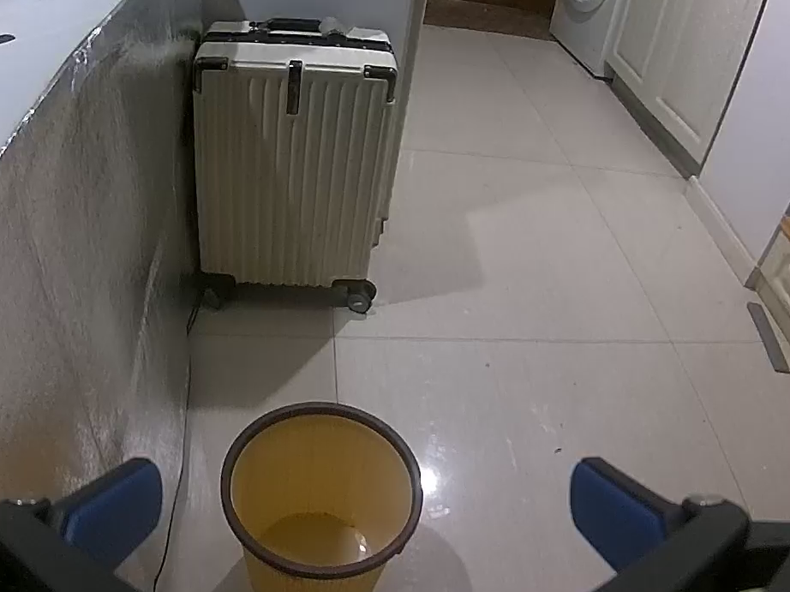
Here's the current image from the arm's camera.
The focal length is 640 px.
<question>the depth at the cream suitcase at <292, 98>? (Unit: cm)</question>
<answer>101.4cm</answer>
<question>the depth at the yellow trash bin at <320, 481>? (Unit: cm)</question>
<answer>90.5cm</answer>
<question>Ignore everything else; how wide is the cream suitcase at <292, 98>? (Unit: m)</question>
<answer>0.339m</answer>
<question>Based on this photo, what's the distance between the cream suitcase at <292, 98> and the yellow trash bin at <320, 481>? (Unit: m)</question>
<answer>0.611m</answer>
